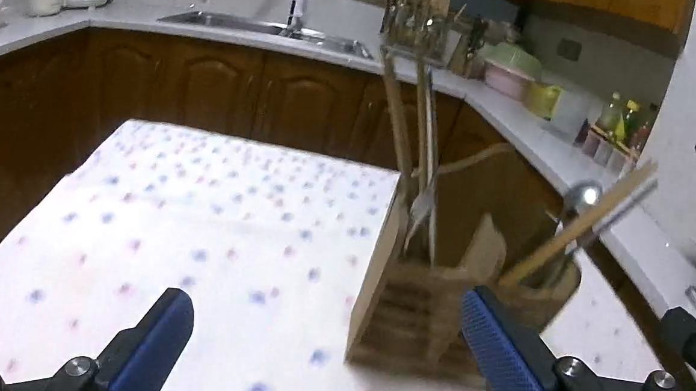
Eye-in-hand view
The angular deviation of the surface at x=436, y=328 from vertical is 0°.
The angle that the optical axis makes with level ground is 29°.
